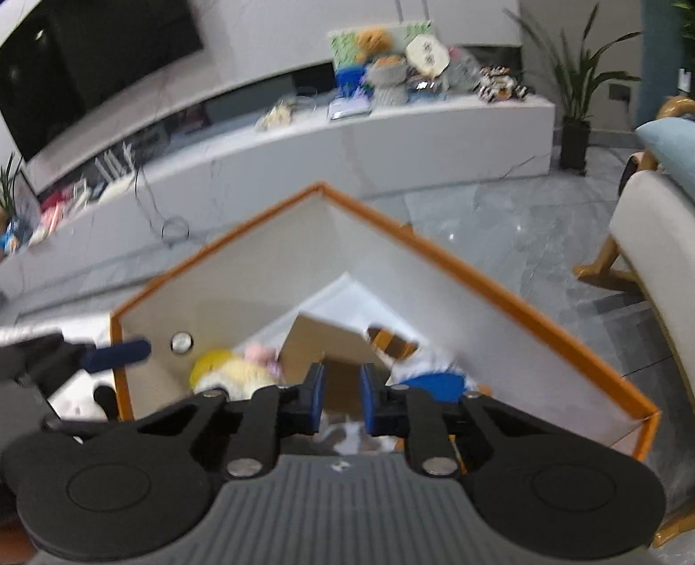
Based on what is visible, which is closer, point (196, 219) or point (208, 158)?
point (208, 158)

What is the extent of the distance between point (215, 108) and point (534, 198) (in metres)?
1.303

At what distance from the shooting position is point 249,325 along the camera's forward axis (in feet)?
1.015

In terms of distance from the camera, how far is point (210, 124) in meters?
1.235

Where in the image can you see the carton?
[327,348]

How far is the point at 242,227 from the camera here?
0.846 ft

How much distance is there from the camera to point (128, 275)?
1.235 meters

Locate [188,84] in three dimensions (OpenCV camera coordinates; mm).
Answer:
(-634, -804, 1057)

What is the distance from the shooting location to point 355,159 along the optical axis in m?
1.097

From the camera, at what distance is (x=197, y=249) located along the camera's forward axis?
121.9 cm

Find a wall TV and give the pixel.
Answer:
(82, 59)

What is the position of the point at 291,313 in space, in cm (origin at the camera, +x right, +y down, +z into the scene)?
(-5.6, 3.1, 33.1)

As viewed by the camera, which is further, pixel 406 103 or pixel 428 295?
pixel 406 103

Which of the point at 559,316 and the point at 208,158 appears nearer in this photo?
the point at 559,316

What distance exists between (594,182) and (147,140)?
1908 millimetres

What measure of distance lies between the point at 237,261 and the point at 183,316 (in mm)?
67

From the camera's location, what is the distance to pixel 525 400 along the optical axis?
18.7cm

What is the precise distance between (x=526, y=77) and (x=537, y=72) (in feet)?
0.253

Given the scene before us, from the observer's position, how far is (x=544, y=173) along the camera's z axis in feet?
3.676
